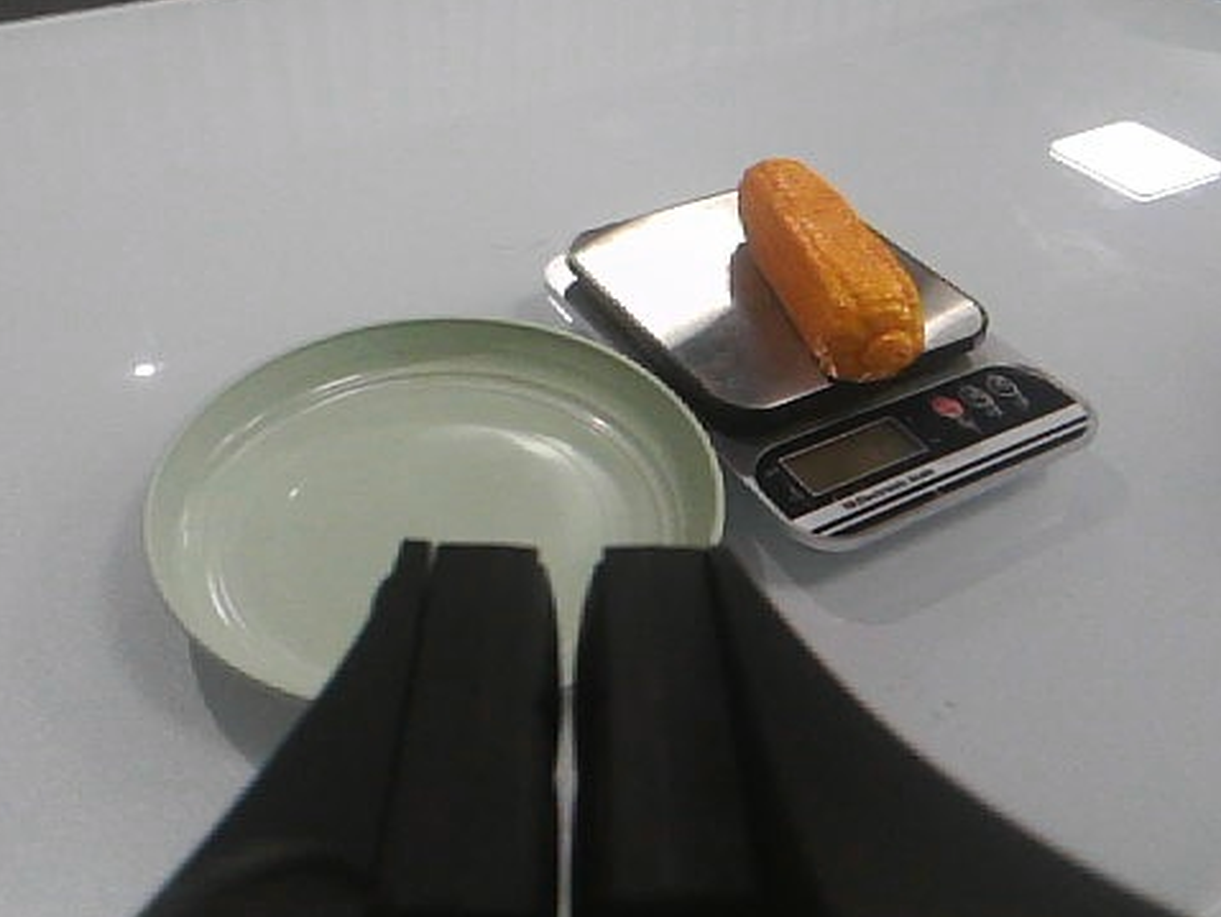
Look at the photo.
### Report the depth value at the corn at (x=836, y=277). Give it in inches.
The camera is 18.3 in from the corn at (x=836, y=277).

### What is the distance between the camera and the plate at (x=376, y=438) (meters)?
About 0.486 m from the camera.

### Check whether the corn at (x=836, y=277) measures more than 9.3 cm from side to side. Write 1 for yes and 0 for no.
0

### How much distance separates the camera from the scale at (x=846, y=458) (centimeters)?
Close to 46.0 cm.

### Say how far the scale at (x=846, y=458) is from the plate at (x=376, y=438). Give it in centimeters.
It's about 17.9 cm.

